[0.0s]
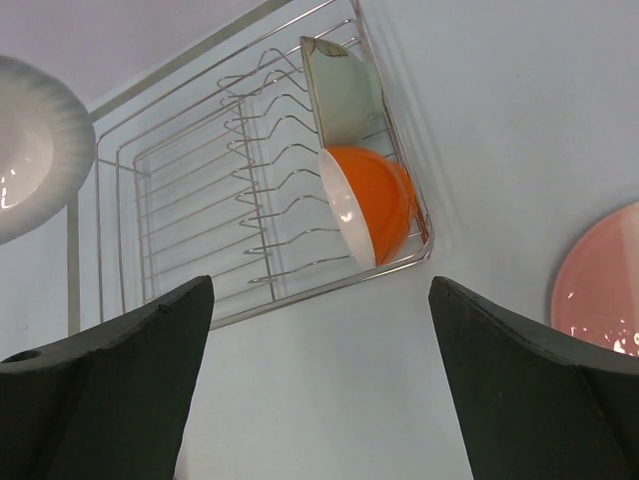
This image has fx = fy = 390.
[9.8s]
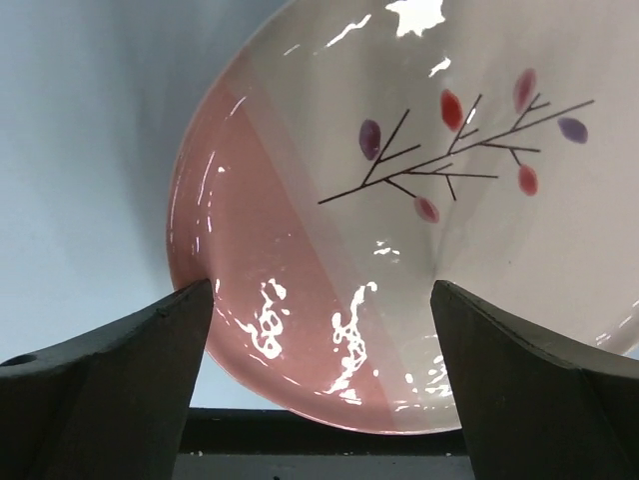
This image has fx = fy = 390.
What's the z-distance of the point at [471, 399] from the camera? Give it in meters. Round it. 0.11 metres from the camera.
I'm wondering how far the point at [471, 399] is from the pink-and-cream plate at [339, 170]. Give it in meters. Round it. It comes to 0.08 metres.
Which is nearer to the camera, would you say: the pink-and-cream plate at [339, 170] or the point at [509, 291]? The pink-and-cream plate at [339, 170] is closer.
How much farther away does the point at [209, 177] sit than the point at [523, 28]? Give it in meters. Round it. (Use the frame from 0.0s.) Roughly 0.14 metres.
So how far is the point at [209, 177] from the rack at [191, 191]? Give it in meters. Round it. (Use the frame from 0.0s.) Best guess: 0.03 metres.
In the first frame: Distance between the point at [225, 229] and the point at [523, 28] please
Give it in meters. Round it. That's roughly 0.40 metres.
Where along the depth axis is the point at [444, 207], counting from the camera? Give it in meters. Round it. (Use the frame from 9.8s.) That's 0.14 metres.
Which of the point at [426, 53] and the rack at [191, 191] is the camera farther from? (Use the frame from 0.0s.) That would be the rack at [191, 191].
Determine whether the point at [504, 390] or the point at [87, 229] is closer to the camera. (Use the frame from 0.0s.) The point at [504, 390] is closest.
